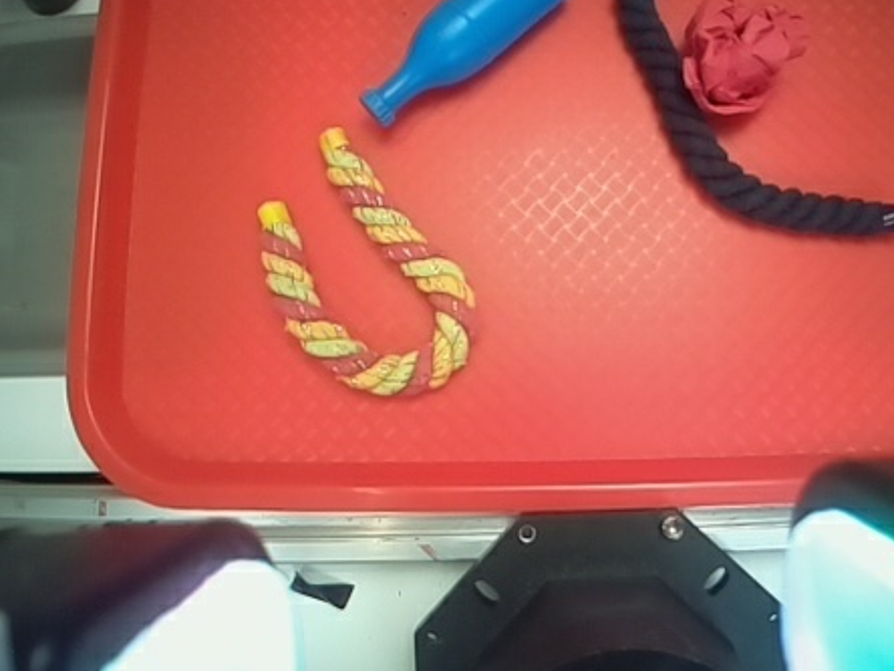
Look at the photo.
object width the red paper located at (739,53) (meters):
0.048
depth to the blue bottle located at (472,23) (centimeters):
28.6
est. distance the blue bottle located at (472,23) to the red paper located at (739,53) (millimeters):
114
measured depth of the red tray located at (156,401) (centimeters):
28.7
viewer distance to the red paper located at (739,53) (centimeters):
26.9
